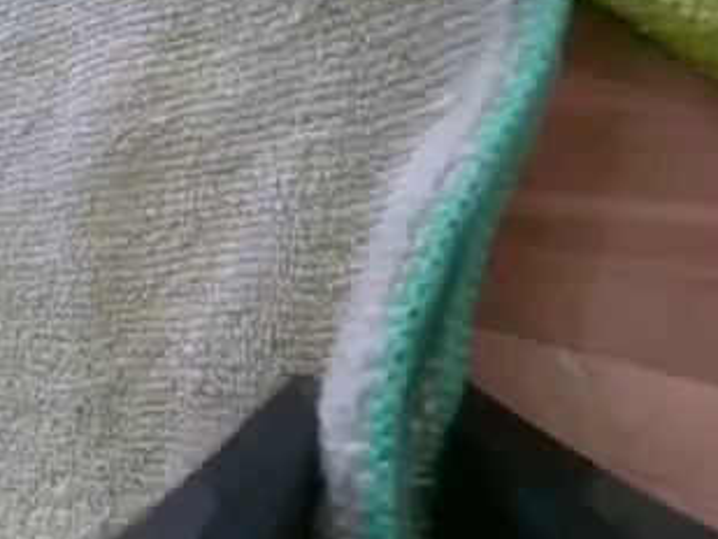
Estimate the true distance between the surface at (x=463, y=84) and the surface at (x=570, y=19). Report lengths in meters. 0.015 m
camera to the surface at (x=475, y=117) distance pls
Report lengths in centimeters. 9.3 cm
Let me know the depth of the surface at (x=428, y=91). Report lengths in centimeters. 9.9 cm
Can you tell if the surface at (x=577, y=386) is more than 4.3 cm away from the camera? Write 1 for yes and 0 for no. 1
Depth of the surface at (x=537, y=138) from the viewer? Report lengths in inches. 3.7 in
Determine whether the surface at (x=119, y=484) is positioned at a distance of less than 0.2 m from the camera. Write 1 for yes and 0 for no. 1
